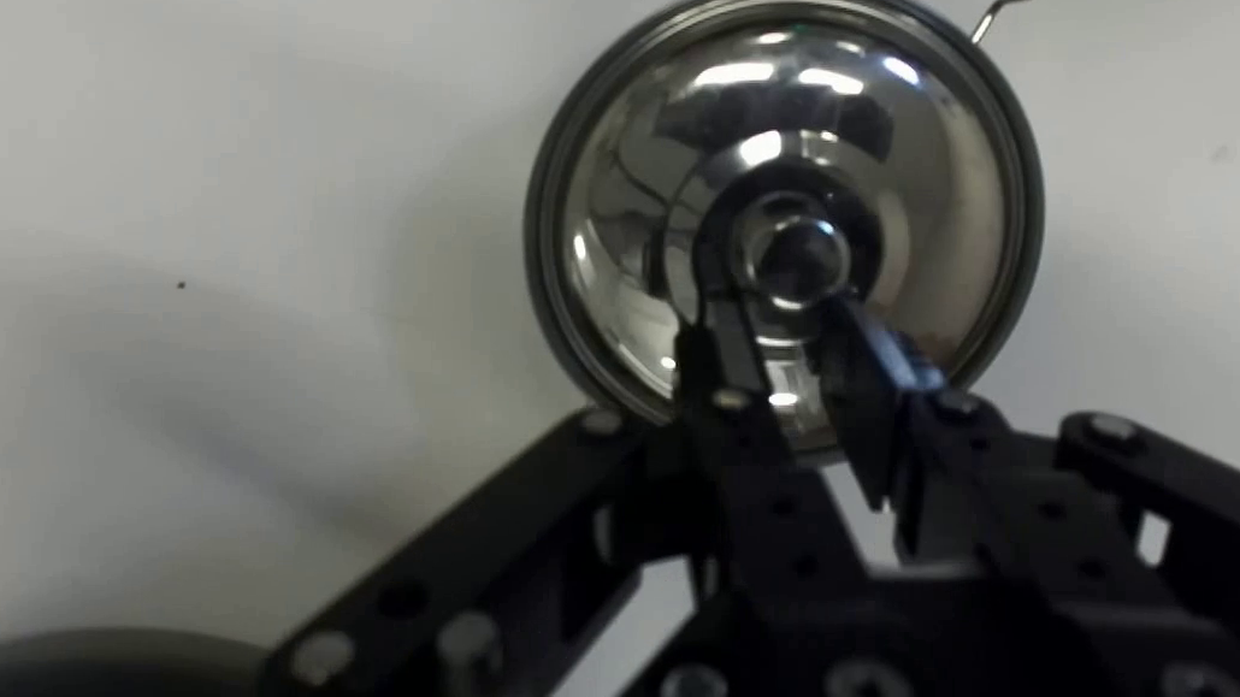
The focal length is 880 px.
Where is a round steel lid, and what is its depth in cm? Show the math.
Pixel: (793, 72)
Opposite edges: (542, 322), (1016, 104)
Apparent size = √((1016 - 542)² + (322 - 104)²) = 522 px
True size ≈ 10.1 cm
Distance from the camera = focal length × true size / apparent size = 880 × 10.1 / 522 = 17.0 cm
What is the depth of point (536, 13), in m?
0.20
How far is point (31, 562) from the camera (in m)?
0.24
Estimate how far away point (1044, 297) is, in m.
0.22
